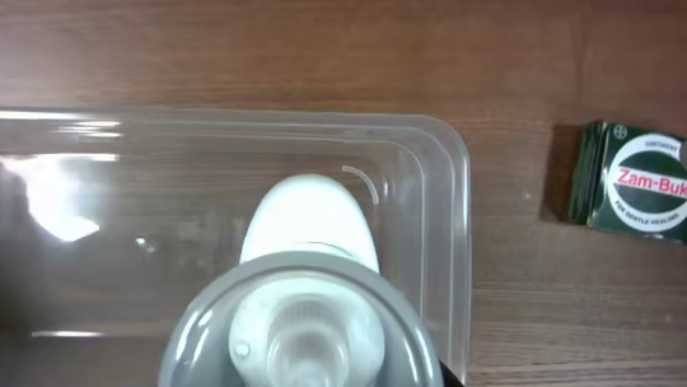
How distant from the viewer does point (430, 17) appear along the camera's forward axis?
26.0 centimetres

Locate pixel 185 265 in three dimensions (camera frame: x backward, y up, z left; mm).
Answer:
(-249, -44, 97)

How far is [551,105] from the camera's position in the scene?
267mm

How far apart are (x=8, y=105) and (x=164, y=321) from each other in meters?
0.164

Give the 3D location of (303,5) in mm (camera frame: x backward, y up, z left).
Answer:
(-253, 117, 25)

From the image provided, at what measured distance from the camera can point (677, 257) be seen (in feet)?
0.907

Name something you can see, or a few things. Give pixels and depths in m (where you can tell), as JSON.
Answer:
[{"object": "green Zam-Buk pack", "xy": [639, 183], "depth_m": 0.245}, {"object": "small clear bottle", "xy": [304, 321]}]

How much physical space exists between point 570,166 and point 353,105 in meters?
0.144

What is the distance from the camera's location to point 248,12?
25.0 centimetres

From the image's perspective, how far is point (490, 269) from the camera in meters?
0.266

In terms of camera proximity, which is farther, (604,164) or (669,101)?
(669,101)

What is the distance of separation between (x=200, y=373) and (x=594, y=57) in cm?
29.8

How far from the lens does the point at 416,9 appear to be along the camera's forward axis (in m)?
0.259

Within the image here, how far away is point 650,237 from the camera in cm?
24.8

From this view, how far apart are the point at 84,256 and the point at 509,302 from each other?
266 mm

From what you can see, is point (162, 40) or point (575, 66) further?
point (575, 66)

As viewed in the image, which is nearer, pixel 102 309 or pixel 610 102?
pixel 102 309

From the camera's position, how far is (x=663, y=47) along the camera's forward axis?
0.896 ft
